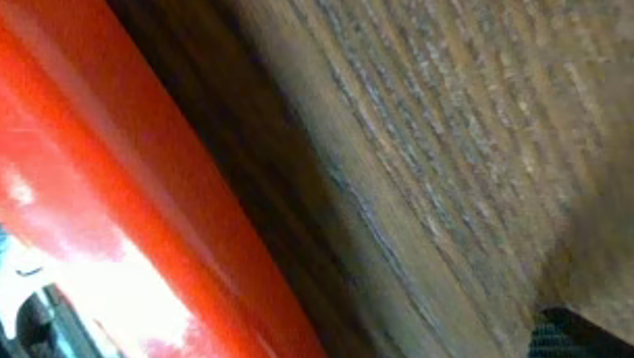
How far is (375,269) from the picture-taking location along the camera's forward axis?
10.0cm

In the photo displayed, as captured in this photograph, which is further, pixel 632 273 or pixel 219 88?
pixel 632 273

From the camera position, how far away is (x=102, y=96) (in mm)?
63

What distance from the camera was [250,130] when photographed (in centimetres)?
8.6

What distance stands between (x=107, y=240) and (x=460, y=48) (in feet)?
0.15

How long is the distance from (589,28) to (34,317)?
7.4 centimetres

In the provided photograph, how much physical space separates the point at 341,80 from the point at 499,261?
3.7 centimetres

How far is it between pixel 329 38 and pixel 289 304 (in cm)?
3.5

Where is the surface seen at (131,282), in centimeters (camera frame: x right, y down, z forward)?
(-1.9, 1.0, 6.8)

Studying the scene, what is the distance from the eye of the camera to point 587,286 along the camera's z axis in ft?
0.35

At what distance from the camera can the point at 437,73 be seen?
84mm

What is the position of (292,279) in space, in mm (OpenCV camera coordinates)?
(-4, 14, 100)

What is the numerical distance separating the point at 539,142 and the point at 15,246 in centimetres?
6.5

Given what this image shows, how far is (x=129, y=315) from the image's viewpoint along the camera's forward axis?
7.0cm

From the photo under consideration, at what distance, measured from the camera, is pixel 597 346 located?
8.7 centimetres

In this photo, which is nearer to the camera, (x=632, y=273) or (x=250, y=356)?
(x=250, y=356)

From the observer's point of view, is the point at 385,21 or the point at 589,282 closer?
the point at 385,21

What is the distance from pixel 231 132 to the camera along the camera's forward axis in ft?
0.28

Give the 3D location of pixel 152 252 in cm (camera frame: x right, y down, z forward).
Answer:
(-1.6, 0.7, 6.7)

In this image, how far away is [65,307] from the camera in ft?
0.25
